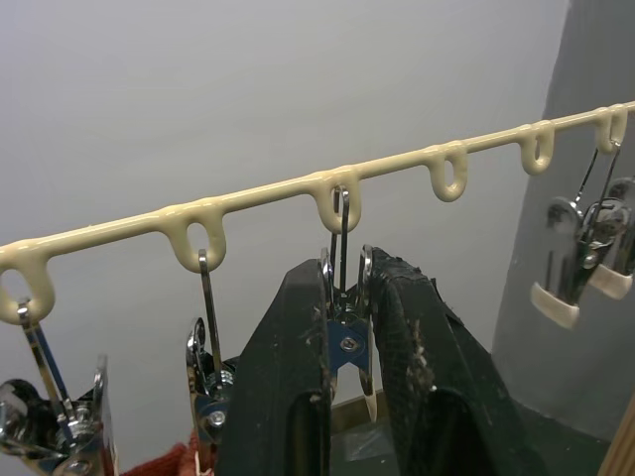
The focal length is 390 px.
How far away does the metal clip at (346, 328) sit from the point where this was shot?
Its depth is about 10.1 cm.

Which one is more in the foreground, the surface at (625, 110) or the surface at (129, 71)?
The surface at (625, 110).

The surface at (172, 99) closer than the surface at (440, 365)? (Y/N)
N

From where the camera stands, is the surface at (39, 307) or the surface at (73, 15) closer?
The surface at (39, 307).

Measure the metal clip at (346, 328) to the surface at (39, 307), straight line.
About 8.8 cm.

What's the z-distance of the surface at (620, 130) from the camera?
About 16.5 cm from the camera.

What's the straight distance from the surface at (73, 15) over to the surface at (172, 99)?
They're about 16.0 cm apart.

